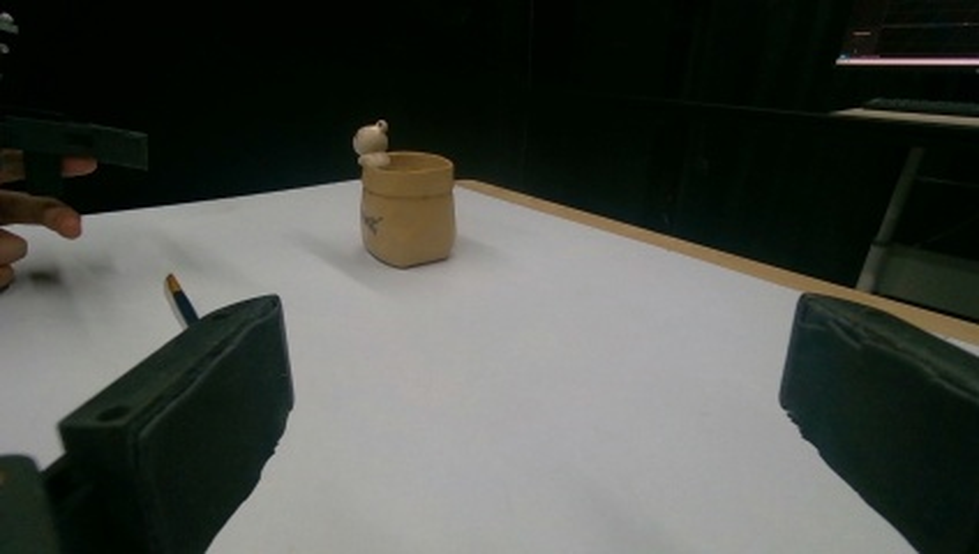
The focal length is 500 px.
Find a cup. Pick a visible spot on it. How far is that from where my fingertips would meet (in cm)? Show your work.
Where the fingertips would meet: pixel (528, 306), depth ≈ 11.2 cm
Cup: pixel (405, 199), depth ≈ 37.4 cm
Forward = object depth - fingertip depth = 37.4 - 11.2 = 26.2 cm
Right of the fingertips ≈ -7.1 cm
Down from the fingertips ≈ -6.4 cm
Distance = √(forward² + right² + down²) = √(26.2² + (-7.1)² + (-6.4)²) = 27.9 cm
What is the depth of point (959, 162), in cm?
136.3
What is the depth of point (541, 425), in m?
0.23
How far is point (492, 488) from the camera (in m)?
0.20
